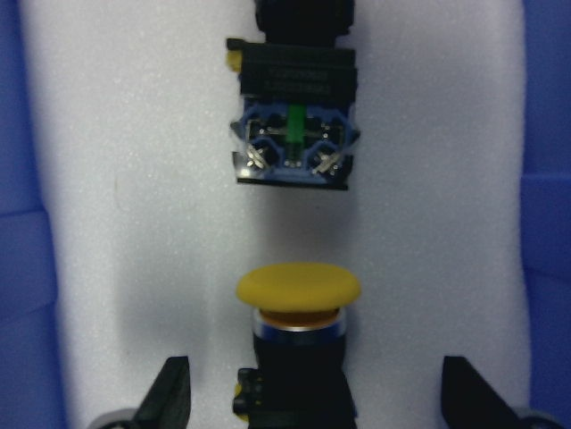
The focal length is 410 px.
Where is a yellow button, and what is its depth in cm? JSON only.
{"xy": [298, 286], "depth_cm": 13.2}
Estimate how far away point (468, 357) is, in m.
0.155
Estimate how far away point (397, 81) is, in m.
0.146
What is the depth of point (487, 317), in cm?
15.3
